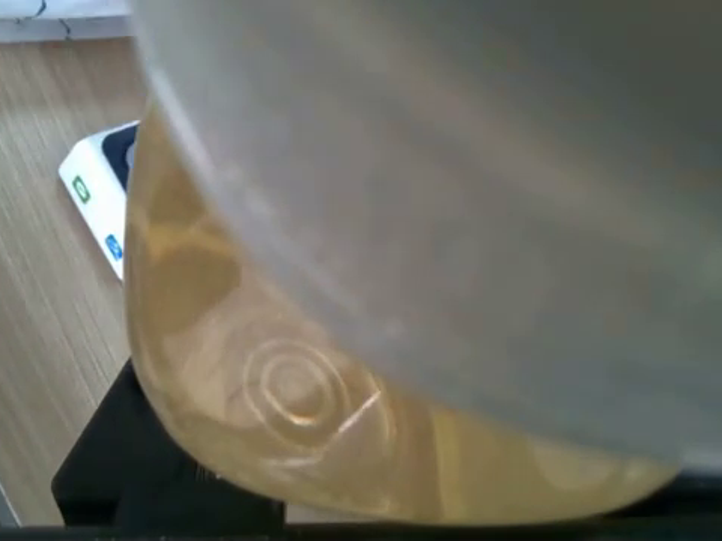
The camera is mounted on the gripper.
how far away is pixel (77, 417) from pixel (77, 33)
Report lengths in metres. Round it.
0.27 m
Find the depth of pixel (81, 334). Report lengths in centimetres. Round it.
33 cm
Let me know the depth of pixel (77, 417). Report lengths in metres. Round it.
0.31 m
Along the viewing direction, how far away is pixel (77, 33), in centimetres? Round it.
34 cm
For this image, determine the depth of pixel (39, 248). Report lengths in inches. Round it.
13 in
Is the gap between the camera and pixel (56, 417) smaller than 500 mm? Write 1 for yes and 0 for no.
1
